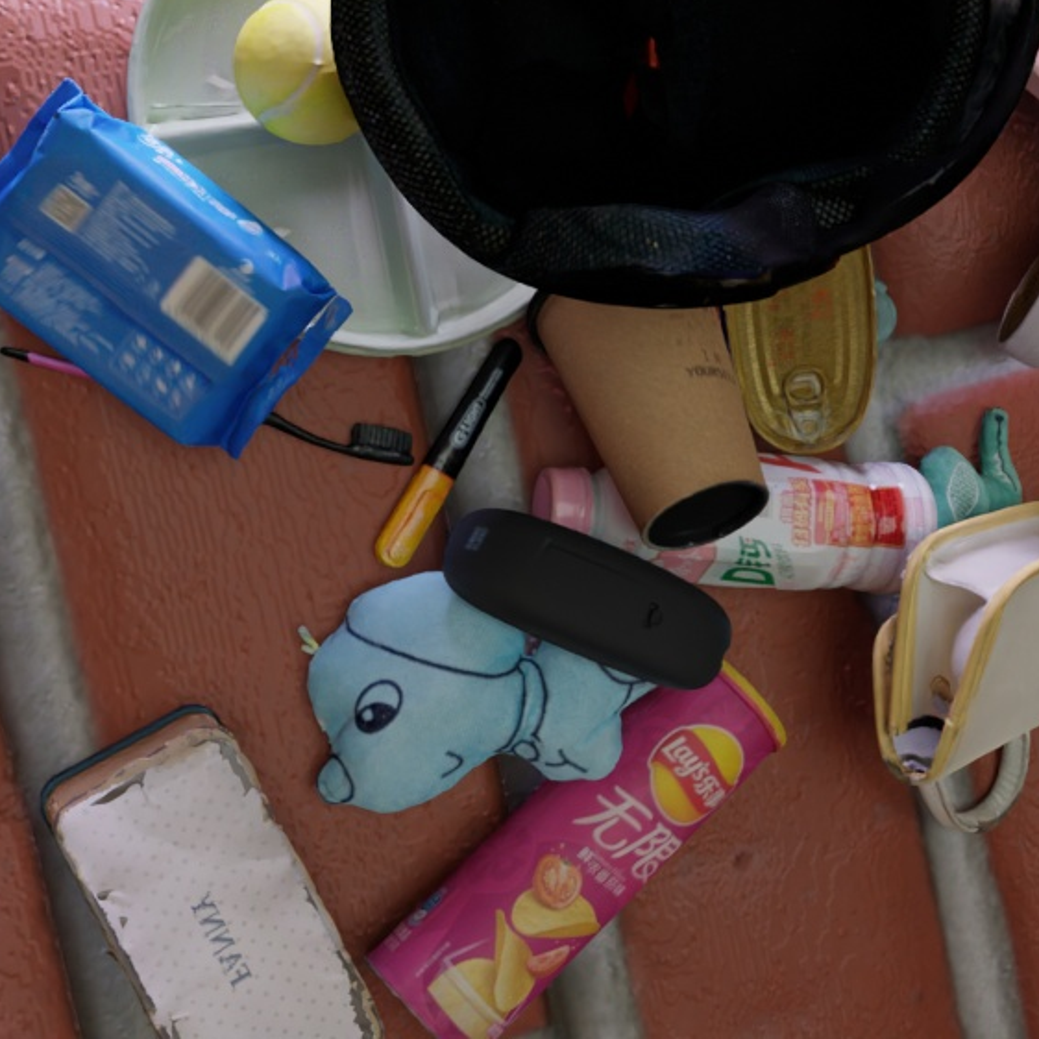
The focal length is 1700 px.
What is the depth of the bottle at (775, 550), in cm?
83.5
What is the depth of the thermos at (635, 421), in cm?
78.0
